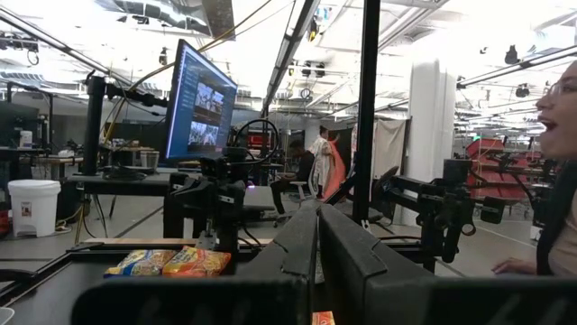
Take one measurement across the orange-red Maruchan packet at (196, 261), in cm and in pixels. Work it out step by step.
Actual size ≈ 12.6 cm
Edge pixels: (169, 261), (227, 261)
Apparent size = 227 - 169 = 58 px
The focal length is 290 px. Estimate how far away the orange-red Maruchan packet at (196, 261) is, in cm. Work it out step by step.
Distance = focal length · actual size / apparent size = 290 · 12.6 / 58 = 63.0 cm
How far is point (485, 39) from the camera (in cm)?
388.7
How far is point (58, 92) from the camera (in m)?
4.72
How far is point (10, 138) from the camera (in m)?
3.56
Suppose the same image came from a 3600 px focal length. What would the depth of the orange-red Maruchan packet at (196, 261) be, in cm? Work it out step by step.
Distance = focal length · actual size / apparent size = 3600 · 12.6 / 58 = 782.1 cm
